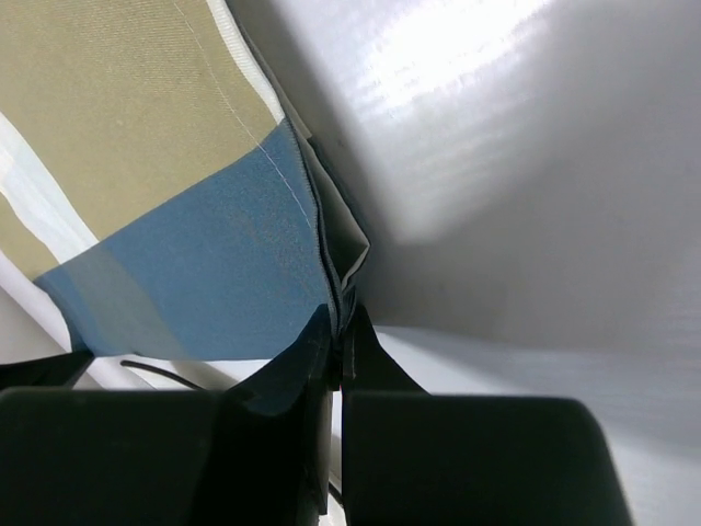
- Depth estimate for the spot at pixel (584,317), please. Tell me briefly.
- I'd say 9.5 cm.
- Depth estimate for the spot at pixel (48,395), please. Tell me briefly.
- Somewhere near 3.5 cm.
- the depth at the spot at pixel (685,459)? Tell me briefly.
- Approximately 10.4 cm.
- Depth to the spot at pixel (338,136), please. Tell me briefly.
- Its depth is about 9.8 cm.
- farther from camera: the spot at pixel (123,317) than the spot at pixel (606,414)? Answer yes or no.
- yes
- From where this photo was taken, how far away is the spot at pixel (466,262)? Tell me briefly.
- 10.2 cm.
